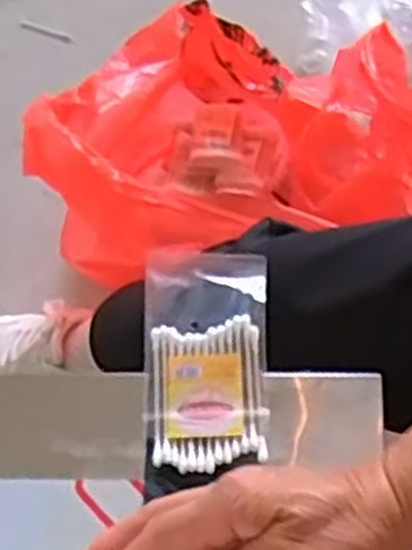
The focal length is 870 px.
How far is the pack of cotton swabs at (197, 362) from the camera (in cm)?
47.0
